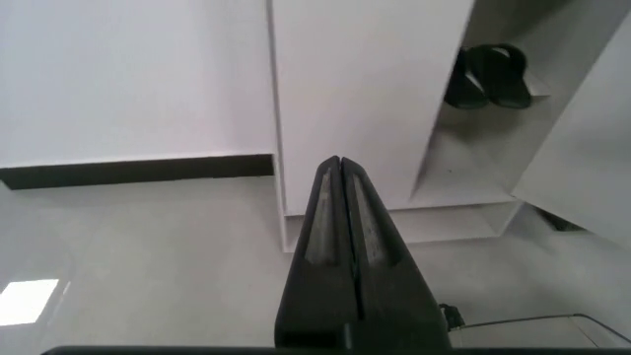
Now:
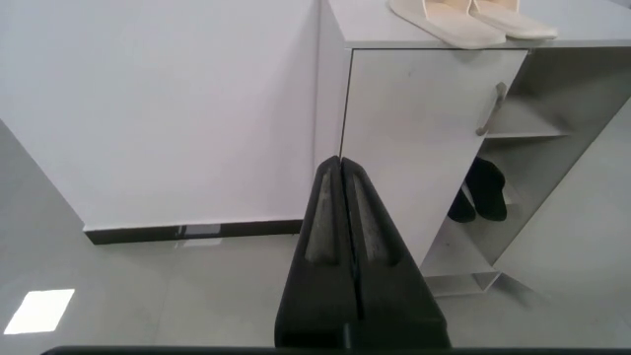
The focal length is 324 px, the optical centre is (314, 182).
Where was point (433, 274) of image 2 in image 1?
[430, 204]
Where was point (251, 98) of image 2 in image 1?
out of view
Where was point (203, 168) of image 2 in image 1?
[130, 74]
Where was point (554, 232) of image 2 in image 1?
[597, 121]
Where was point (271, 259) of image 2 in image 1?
[228, 202]
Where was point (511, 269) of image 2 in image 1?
[535, 193]
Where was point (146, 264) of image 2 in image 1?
[72, 208]
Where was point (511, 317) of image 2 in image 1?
[538, 266]
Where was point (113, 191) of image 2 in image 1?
[23, 111]
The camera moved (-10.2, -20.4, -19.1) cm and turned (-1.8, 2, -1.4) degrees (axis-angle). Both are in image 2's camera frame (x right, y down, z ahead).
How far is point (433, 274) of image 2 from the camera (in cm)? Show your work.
In image 1: (430, 204)
Lens distortion: small
With the camera's turn undone = (430, 204) rotated by (1.8, -2, 1.4) degrees = (417, 196)
Shift in y = 196 - 274 = -78 px
Pixels from centre = 196 - 182 = 14 px
Depth = (focal length × move down - pixels from centre × move ahead) / shift = (324 × (-20.4) - 14 × (-19.1)) / (-78) = (-6609.6 - (-267.4)) / (-78) = -6342.2 / (-78) = 81.3 cm
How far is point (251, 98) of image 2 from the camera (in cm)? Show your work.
In image 1: out of view, so can't triangulate
Depth by eye ≈ 67.5 cm
